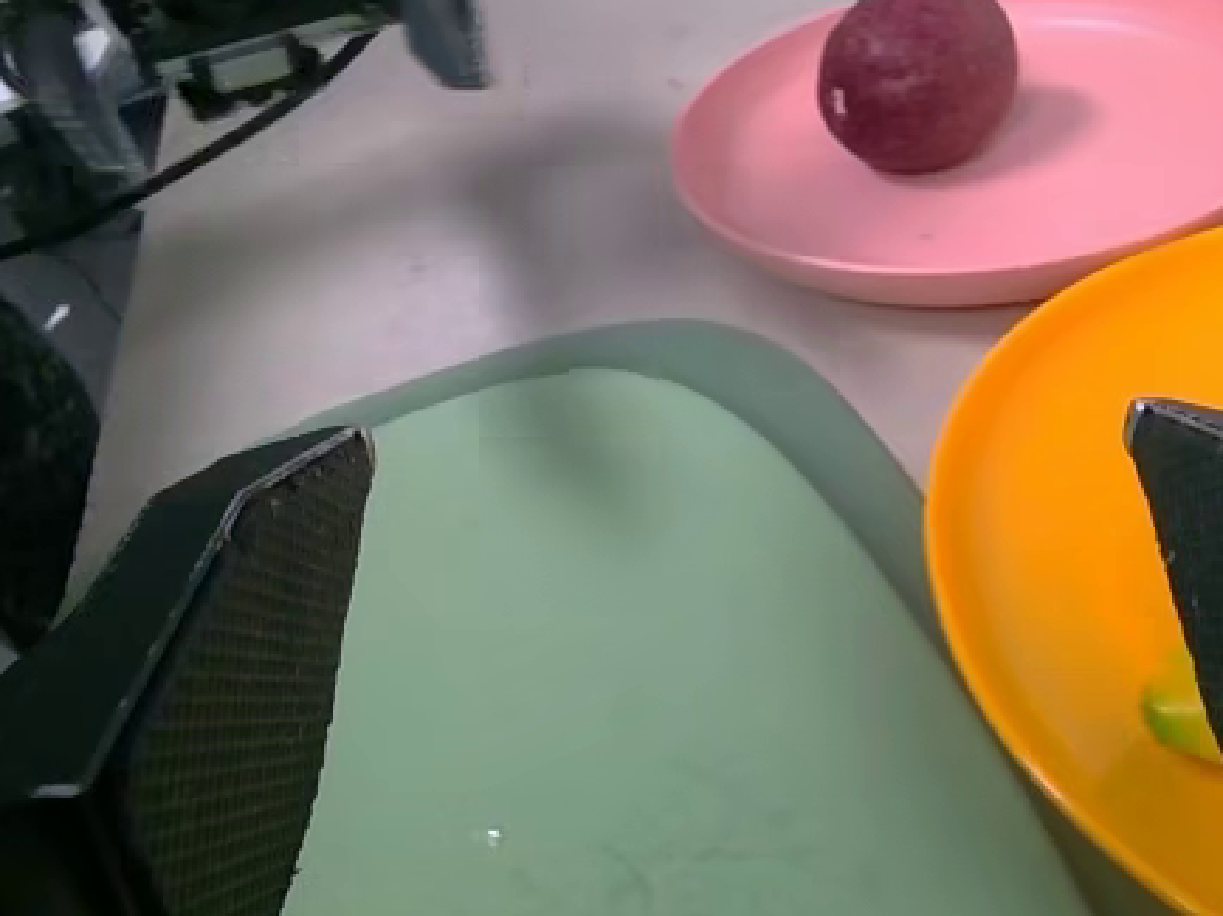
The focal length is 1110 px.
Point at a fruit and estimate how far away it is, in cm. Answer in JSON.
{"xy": [920, 66], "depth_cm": 32.9}
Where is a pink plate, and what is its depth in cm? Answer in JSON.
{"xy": [1170, 94], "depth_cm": 35.2}
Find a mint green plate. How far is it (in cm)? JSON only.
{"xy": [669, 801], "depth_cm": 20.4}
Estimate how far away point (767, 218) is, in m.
0.350
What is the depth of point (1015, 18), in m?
0.411
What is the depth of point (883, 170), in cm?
35.5
